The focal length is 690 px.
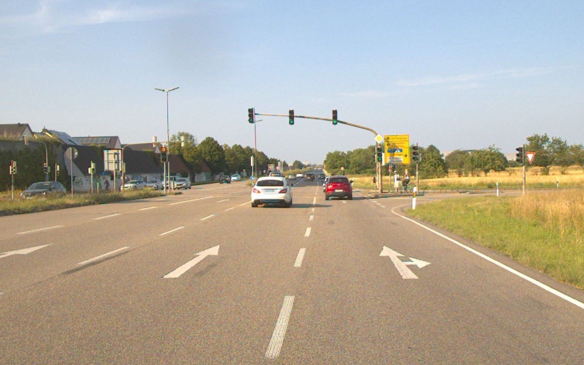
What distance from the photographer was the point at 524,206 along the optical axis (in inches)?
935

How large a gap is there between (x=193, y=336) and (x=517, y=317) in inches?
133

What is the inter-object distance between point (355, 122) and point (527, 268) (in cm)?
4459

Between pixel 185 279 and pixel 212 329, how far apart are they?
11.3 ft

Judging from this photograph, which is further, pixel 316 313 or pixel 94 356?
pixel 316 313

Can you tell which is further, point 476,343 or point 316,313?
point 316,313

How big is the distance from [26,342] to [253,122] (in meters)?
50.3

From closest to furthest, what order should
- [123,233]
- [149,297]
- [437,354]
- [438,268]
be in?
[437,354] → [149,297] → [438,268] → [123,233]

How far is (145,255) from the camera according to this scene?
13224 mm

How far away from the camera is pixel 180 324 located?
7.20 metres

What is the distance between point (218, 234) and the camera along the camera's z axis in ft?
58.9

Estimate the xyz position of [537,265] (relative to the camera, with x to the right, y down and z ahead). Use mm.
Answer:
(4127, 1337, 11590)

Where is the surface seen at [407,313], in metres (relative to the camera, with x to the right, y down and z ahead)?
(1.28, 1.38, 7.70)

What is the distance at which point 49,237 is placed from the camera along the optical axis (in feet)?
55.9

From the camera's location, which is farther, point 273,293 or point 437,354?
point 273,293

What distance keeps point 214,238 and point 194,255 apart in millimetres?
3637

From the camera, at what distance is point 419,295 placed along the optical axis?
870cm

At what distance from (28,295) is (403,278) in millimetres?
5129

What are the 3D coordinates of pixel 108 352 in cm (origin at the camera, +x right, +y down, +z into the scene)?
(-159, 140, 606)

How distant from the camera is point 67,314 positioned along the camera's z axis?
25.5 ft

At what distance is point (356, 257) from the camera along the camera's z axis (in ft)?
42.2

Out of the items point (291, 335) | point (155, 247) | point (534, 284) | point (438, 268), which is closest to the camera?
point (291, 335)

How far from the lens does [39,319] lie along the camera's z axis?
24.5 ft
